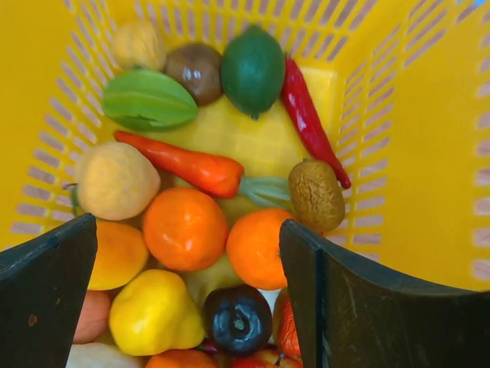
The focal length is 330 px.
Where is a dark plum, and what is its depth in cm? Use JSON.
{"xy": [237, 318], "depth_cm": 27.9}
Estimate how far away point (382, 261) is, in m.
0.237
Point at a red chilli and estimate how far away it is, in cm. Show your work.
Location: (308, 119)
Endpoints: (297, 132), (320, 121)
Size in pixels = √((320 − 297)² + (132 − 121)²) = 25 px
Real size ≈ 2.6 cm
Depth = focal length × real size ÷ size in pixels = 330 × 2.6 ÷ 25 = 34.3 cm
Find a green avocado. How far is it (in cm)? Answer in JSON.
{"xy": [252, 69], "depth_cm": 31.7}
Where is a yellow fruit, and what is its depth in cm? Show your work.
Location: (155, 310)
Endpoints: (108, 320), (195, 303)
Size in pixels = √((195 − 108)² + (320 − 303)²) = 89 px
Real size ≈ 7.6 cm
Depth = focal length × real size ÷ size in pixels = 330 × 7.6 ÷ 89 = 28.2 cm
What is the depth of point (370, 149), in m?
0.281
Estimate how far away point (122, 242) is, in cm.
29.2
